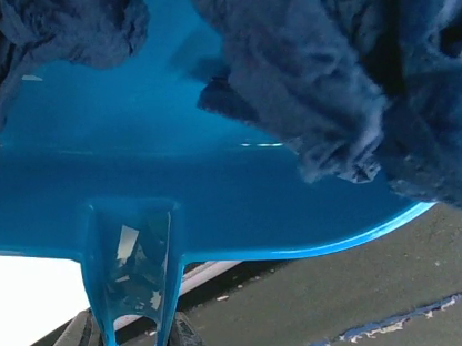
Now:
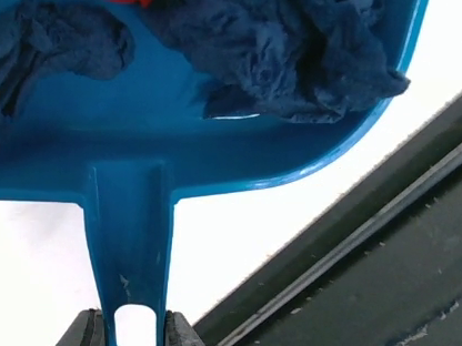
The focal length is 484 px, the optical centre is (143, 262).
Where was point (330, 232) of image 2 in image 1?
hidden
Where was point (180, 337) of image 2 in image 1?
on the gripper
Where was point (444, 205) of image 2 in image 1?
out of view
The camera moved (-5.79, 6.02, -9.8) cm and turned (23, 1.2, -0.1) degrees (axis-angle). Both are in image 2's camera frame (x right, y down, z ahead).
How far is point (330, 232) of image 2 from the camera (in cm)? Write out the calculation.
In image 1: hidden, so can't triangulate
Depth by eye ≈ 24.2 cm
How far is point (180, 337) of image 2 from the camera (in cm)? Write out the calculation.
In image 1: it moves with the camera, so can't triangulate
Depth by eye ≈ 11.7 cm
